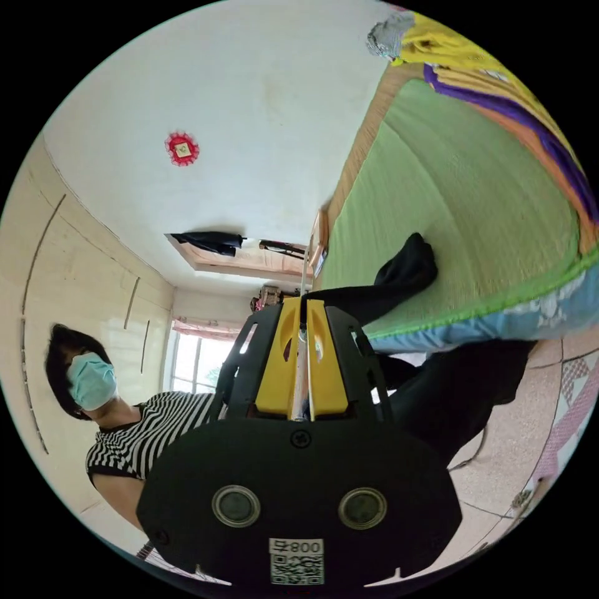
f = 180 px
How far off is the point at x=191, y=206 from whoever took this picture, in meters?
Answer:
1.38 m
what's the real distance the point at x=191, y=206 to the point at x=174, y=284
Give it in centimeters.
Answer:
306 cm
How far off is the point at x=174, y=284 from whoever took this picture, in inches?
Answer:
142 in
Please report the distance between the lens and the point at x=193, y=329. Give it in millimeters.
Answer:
3763 mm
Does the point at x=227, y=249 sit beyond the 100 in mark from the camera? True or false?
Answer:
false
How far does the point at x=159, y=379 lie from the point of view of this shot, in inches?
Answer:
131 in
